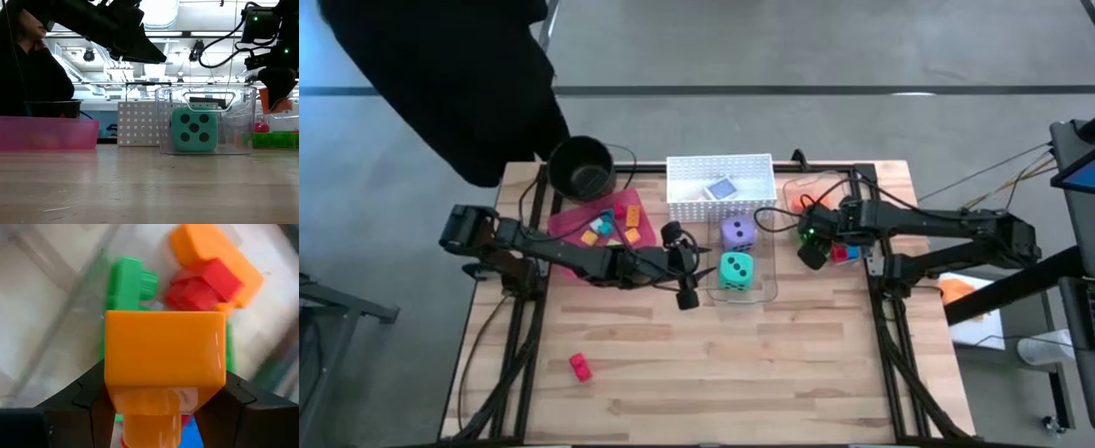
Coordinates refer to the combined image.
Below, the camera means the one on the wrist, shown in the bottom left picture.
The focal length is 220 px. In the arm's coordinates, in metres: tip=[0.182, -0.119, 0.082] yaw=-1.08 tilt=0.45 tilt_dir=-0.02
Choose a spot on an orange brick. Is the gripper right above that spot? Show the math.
Orange brick: pixel (163, 352)
Spot straight below the gripper: (122, 350)
Gap right in the image ~ -0.012 m, after correcting for the viewing angle (in raw pixels, the point is right of the landing spot)
Gap up in the image ~ 0.010 m
Image right, in the arm's axes = (cos(yaw), sin(yaw)) = (cos(-1.08), sin(-1.08)) = (0.471, -0.882)
Image up, in the arm's axes = (-sin(yaw), cos(yaw)) = (0.882, 0.471)
Move = gap right * image right + gap up * image up = -0.012 * (0.471, -0.882) + 0.010 * (0.882, 0.471) = (0.003, 0.015) m
New position = tip + move = (0.182, -0.119) + (0.003, 0.015) = (0.185, -0.104) m
Distance to move = sqrt(0.003**2 + 0.015**2) = 0.015 m
Lined up (within 0.02 m)? 0.015 < 0.02, so yes
